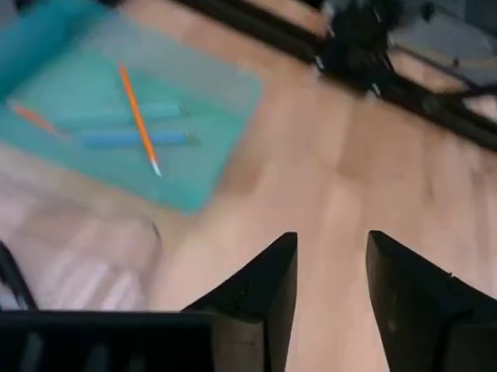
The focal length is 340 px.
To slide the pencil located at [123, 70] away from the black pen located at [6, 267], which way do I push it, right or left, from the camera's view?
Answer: Right.
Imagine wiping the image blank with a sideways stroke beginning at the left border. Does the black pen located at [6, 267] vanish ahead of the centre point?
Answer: Yes.
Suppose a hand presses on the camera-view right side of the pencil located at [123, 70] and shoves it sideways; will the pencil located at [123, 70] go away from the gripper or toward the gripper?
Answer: Away from the gripper.
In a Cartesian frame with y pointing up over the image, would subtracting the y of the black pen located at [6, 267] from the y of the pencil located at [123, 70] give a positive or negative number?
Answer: Positive.
